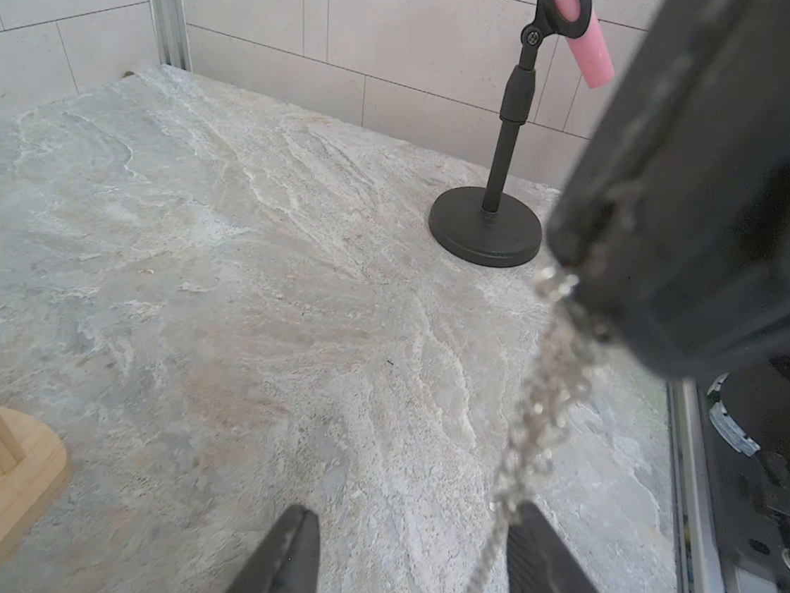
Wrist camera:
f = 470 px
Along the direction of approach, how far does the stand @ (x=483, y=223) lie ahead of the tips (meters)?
0.355 m
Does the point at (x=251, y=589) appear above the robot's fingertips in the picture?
No
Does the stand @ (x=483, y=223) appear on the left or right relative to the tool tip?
Right
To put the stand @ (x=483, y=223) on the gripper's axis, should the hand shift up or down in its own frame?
Down
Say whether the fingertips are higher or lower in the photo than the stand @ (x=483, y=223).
Lower
